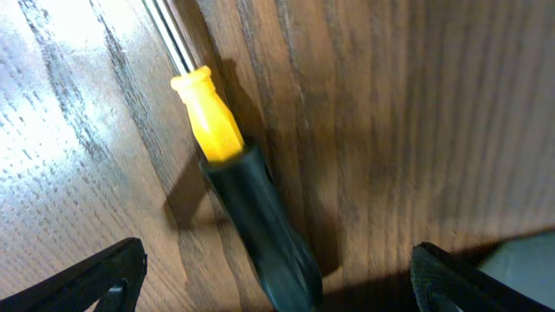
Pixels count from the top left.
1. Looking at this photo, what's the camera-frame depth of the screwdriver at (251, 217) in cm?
8.7 centimetres
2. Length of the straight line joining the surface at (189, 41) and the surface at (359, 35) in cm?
4.6 centimetres
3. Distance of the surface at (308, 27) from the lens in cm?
7.4 centimetres
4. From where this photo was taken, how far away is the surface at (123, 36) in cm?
7.3 centimetres
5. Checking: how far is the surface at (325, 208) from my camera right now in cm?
10.5 centimetres
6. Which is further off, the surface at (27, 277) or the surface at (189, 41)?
the surface at (27, 277)
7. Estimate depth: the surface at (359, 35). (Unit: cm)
7.6 centimetres
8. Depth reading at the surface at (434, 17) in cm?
7.4 centimetres
